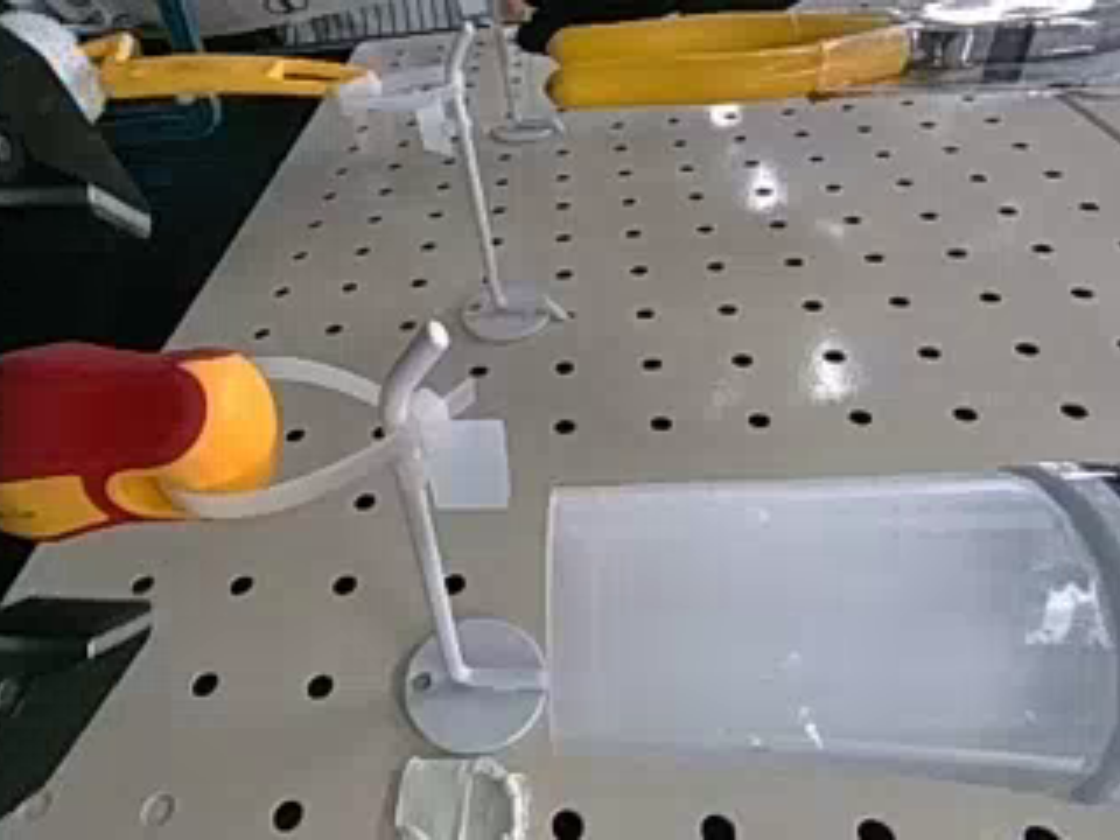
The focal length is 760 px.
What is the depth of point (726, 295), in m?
0.278
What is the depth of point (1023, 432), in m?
0.213
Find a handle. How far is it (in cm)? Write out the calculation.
Position in the image: (36, 446)
Edges: (59, 344), (59, 537)
Span in the image = 537 − 344 = 193 px
Actual span ≈ 3.0 cm
Depth = focal length × actual span / span in the image = 760 × 3.0 / 193 = 11.8 cm
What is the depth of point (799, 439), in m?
0.221
